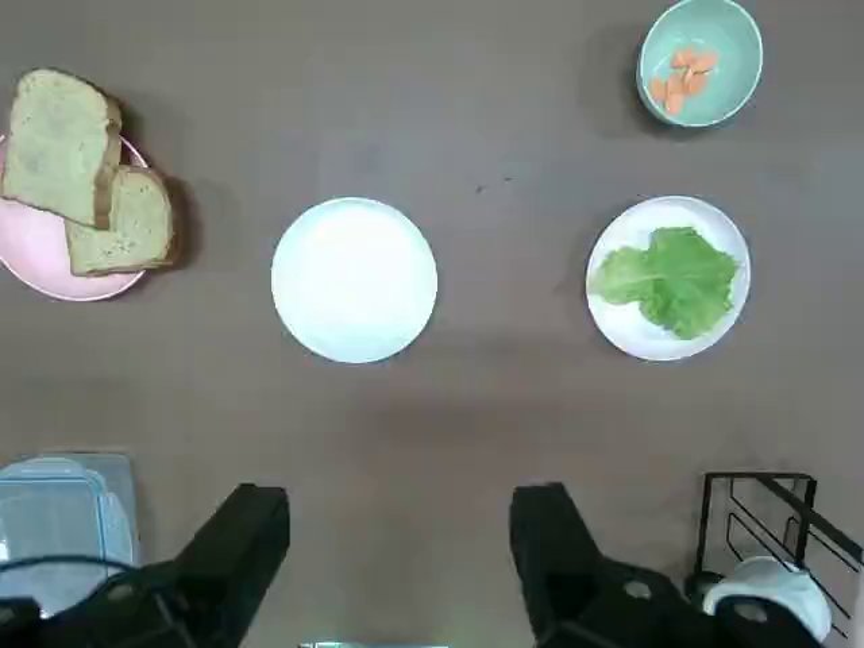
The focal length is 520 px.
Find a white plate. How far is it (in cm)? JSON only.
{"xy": [640, 338], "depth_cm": 60.9}
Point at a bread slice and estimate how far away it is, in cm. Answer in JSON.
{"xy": [64, 124], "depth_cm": 52.4}
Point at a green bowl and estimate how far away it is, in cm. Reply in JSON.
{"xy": [718, 26], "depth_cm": 52.8}
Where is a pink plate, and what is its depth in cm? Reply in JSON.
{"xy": [34, 253], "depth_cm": 58.3}
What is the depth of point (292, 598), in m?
0.676
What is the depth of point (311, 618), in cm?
68.1
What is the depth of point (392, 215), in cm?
57.3
